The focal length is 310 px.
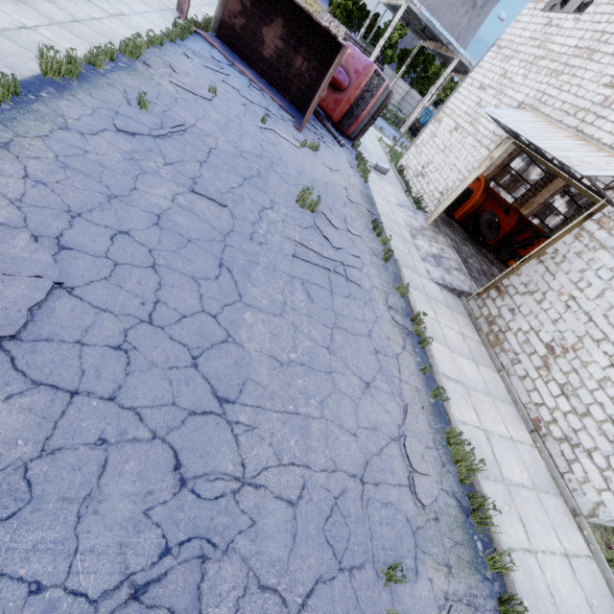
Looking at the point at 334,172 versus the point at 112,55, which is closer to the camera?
the point at 112,55

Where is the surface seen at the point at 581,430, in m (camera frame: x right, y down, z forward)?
(6.25, 2.80, 6.98)

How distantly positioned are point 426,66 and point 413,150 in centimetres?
4956

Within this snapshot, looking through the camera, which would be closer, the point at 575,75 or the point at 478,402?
the point at 478,402

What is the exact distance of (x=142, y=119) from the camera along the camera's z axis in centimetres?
650

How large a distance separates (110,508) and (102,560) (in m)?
0.34

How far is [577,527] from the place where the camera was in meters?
6.09

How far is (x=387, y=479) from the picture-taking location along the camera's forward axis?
169 inches

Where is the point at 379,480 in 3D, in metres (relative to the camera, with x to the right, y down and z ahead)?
(0.99, 2.37, 4.20)

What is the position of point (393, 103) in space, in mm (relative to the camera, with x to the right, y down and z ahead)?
(15475, -36337, 54719)

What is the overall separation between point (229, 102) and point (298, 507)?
11468 millimetres

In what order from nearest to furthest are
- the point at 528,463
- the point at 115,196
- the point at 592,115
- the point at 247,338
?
the point at 247,338 < the point at 115,196 < the point at 528,463 < the point at 592,115

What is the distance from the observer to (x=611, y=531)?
6.72 meters

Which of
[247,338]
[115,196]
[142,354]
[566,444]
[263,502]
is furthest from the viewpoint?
[566,444]

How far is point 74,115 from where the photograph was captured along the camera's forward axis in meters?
5.39

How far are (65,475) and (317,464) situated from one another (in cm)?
255

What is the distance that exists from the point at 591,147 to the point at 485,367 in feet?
23.2

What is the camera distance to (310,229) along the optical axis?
7.66 meters

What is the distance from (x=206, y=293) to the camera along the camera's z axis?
15.0 ft

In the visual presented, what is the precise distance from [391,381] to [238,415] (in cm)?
315

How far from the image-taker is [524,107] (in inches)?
473

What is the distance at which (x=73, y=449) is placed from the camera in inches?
105

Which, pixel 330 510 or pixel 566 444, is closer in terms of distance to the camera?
pixel 330 510
